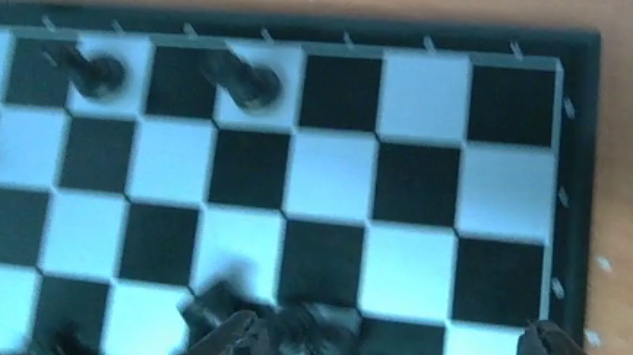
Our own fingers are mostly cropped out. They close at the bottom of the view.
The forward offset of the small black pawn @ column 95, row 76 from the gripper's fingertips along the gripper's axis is 133 millimetres.
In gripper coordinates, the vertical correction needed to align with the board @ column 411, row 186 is 35 millimetres down.
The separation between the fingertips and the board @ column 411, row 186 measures 112 millimetres.
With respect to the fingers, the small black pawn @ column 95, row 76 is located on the left.
